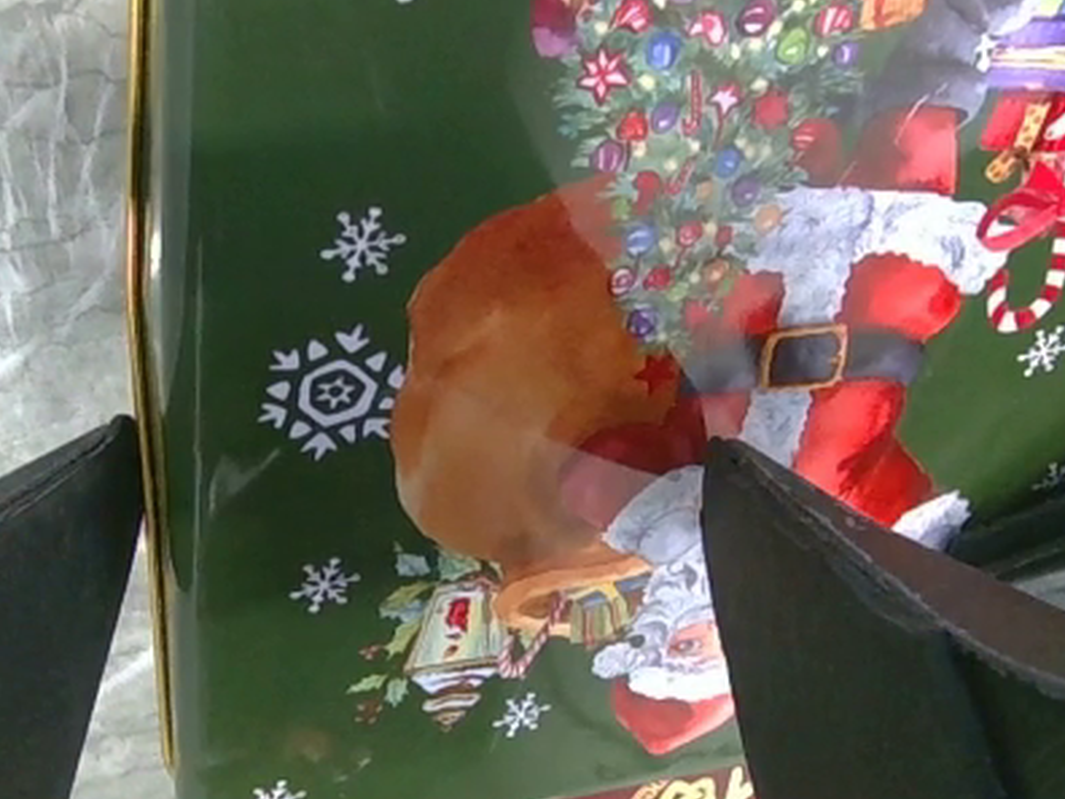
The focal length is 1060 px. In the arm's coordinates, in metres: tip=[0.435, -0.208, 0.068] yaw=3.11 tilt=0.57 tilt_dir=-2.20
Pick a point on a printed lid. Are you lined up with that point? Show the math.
Printed lid: at (412, 82)
Going straight down, the gripper lands at: (419, 454)
Gap right in the image: about -0.005 m
Gap up in the image: about 0.055 m
Image right, in the arm's axes = (cos(yaw), sin(yaw)) = (cos(3.11), sin(3.11)) = (-1.000, 0.032)
Image up, in the arm's axes = (-sin(yaw), cos(yaw)) = (-0.032, -1.000)
Move = gap right * image right + gap up * image up = -0.005 * (-1.000, 0.032) + 0.055 * (-0.032, -1.000) = (0.003, -0.055) m
New position = tip + move = (0.435, -0.208) + (0.003, -0.055) = (0.438, -0.263) m
Length of the move = sqrt(0.003^2 + (-0.055)^2) = 0.055 m
Lined up (within 0.02 m)? 0.055 >= 0.02, so no
